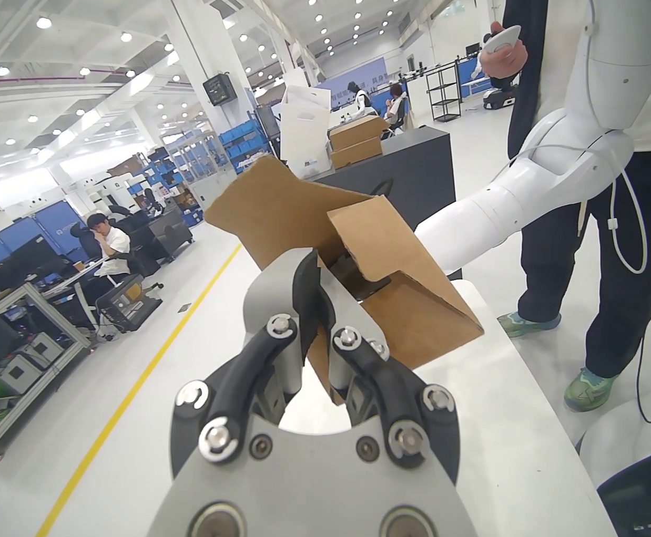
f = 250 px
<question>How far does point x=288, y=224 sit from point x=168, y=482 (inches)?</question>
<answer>They're about 60.9 inches apart.</answer>
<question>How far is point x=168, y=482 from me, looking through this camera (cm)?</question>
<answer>Approximately 106.0 centimeters.</answer>
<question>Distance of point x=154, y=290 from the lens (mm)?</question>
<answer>I'd say 3090 millimeters.</answer>
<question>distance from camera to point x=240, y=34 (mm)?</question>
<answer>Approximately 5379 millimeters.</answer>
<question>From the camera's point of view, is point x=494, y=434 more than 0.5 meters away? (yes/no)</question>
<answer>No</answer>
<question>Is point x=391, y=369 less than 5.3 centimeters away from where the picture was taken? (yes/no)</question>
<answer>No</answer>
